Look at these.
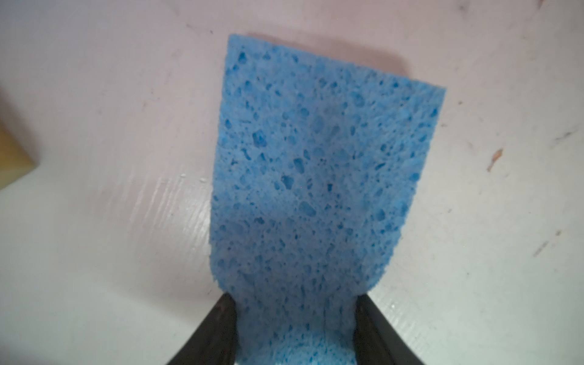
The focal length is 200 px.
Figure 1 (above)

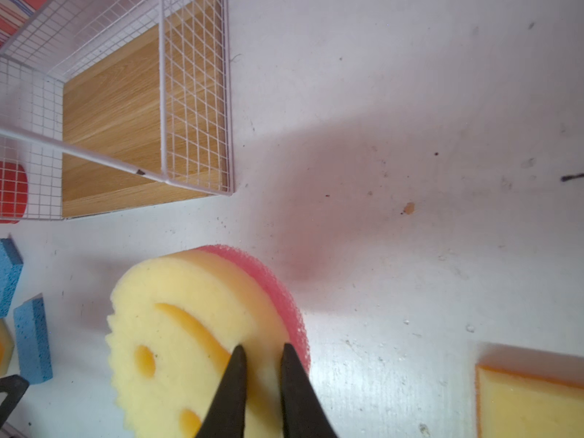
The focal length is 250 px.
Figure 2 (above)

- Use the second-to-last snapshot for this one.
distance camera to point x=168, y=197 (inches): 3.4
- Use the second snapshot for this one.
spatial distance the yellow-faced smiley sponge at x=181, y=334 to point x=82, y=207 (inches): 12.4
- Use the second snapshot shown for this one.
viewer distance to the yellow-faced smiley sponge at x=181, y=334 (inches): 3.8
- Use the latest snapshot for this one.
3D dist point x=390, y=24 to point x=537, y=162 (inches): 4.9
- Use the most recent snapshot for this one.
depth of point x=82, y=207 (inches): 11.7
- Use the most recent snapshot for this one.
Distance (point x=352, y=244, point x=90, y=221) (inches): 13.8
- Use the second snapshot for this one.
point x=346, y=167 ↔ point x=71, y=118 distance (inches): 15.3
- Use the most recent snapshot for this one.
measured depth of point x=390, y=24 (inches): 7.4
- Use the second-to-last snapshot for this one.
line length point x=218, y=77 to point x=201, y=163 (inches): 1.3
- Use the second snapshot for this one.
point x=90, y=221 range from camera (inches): 12.3
